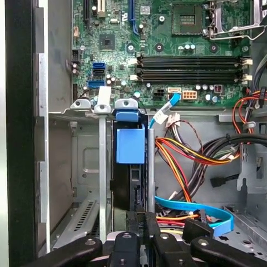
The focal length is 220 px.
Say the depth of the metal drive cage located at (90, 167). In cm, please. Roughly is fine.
approx. 32 cm
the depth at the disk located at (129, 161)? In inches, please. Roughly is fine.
approx. 7 in
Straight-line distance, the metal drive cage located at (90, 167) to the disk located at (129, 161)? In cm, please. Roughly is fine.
approx. 17 cm
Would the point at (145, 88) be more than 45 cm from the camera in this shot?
no
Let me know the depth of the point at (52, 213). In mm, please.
approx. 217 mm
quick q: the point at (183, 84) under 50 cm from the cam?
yes
